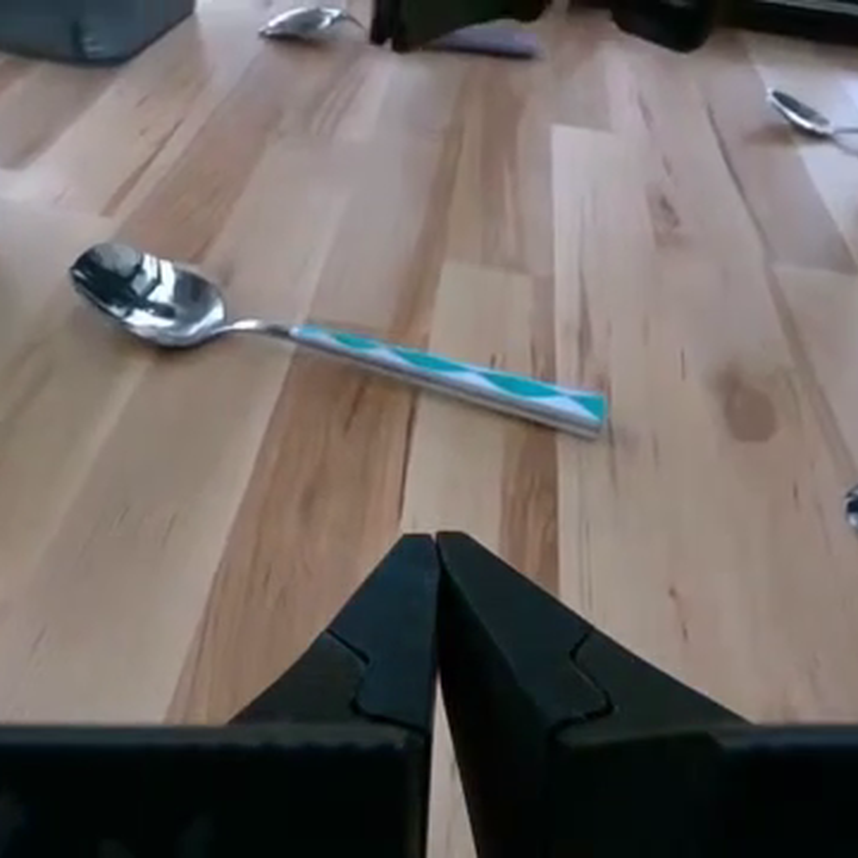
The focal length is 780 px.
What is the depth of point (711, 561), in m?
0.213
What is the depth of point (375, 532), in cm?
21.0
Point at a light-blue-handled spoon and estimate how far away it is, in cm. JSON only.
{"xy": [139, 287], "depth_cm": 25.0}
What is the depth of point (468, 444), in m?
0.235
